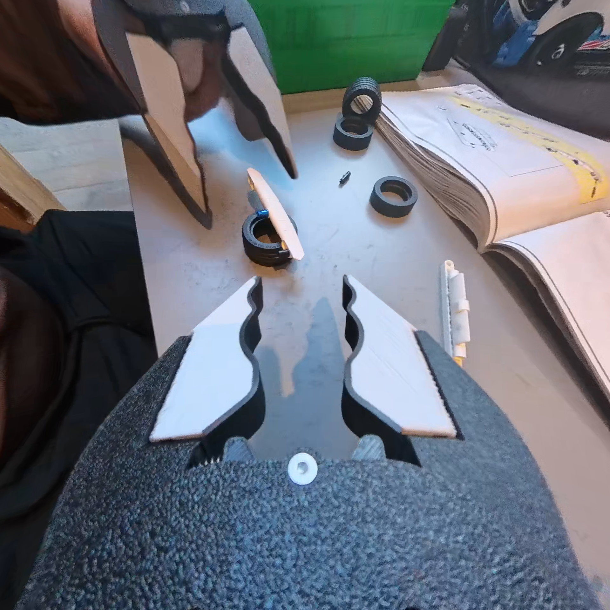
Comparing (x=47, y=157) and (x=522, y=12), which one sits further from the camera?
(x=47, y=157)

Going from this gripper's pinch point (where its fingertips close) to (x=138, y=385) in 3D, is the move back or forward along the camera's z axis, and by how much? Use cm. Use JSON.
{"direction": "back", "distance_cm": 7.9}

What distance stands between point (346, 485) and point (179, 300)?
0.579ft

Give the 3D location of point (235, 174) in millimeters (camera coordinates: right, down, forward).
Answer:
(-69, -131, 256)

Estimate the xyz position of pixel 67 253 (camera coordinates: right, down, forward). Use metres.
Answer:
(-0.291, -0.063, 0.313)

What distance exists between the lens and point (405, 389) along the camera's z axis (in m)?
0.073

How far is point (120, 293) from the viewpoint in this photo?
0.313 metres

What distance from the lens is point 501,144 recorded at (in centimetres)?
25.7

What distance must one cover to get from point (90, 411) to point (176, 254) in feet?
0.554

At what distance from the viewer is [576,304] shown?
18.9 cm

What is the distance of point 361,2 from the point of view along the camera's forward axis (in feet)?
0.906

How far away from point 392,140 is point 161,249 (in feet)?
0.894

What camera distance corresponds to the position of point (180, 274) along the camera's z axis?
0.199 m

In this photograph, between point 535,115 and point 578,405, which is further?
point 535,115

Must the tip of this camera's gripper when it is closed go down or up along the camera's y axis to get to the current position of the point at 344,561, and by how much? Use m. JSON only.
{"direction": "down", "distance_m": 0.054}

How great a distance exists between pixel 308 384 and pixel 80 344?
0.258 meters

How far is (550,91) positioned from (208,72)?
40.7cm

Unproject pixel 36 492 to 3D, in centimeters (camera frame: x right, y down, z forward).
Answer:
(-20.3, 14.2, 19.3)

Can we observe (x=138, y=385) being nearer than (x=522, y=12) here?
Yes

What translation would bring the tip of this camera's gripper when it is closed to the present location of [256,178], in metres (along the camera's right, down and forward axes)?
(-0.040, -0.090, 0.058)

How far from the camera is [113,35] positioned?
5.82 inches

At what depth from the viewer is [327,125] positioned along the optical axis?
0.307 metres

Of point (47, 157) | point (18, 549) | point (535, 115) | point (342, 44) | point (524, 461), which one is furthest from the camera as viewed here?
point (47, 157)

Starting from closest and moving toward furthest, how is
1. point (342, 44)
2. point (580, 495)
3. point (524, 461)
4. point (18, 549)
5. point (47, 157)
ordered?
point (524, 461) → point (580, 495) → point (18, 549) → point (342, 44) → point (47, 157)

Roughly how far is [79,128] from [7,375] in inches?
69.87

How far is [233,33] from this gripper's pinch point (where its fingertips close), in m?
0.185

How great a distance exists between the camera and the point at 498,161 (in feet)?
0.782
